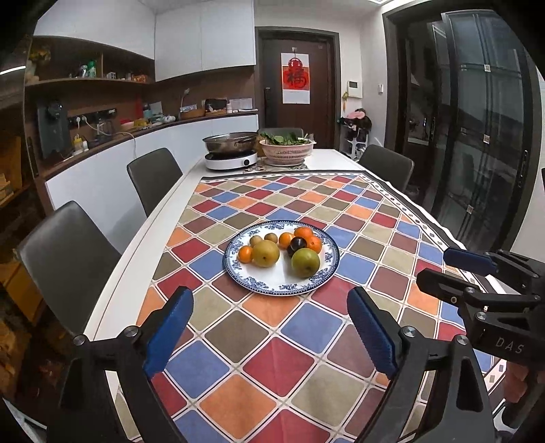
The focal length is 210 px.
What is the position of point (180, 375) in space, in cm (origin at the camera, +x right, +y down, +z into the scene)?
(-11.8, 18.8, 20.9)

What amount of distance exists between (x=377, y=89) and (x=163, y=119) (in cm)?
227.7

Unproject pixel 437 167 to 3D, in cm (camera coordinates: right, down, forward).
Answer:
(134.4, -51.7, 122.1)

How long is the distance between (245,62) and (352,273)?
2047 millimetres

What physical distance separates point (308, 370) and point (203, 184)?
0.73 metres

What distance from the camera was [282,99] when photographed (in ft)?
6.96

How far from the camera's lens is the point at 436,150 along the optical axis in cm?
119.2

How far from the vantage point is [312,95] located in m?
2.11

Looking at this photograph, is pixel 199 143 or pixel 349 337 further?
pixel 199 143

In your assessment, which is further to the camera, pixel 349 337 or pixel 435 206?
pixel 435 206

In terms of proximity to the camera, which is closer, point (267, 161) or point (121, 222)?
point (267, 161)

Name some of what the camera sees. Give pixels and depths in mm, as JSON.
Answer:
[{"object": "cooker", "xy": [231, 160], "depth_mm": 854}, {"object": "round blue-rimmed plate", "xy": [283, 288], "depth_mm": 325}, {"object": "desk", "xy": [164, 208], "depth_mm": 617}]

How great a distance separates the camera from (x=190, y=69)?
1.46m

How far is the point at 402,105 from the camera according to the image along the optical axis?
1.47 metres

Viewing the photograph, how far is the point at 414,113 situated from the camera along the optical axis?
192.2 centimetres

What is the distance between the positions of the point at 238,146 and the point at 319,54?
2.15 m

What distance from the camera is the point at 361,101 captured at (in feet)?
6.51

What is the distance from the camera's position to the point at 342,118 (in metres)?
2.07
